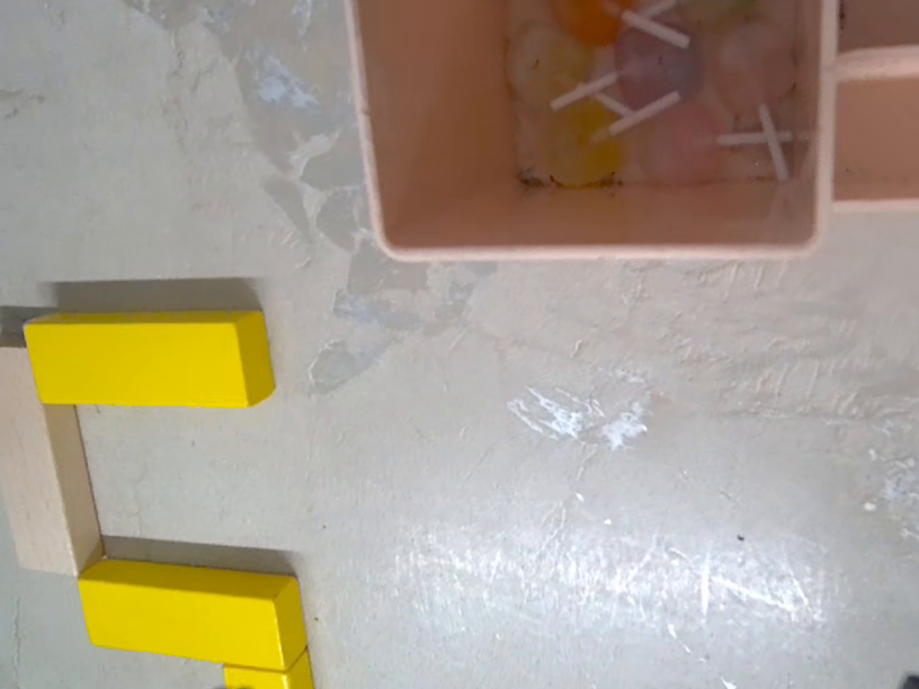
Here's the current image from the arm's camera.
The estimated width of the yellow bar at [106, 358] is 32 millimeters.
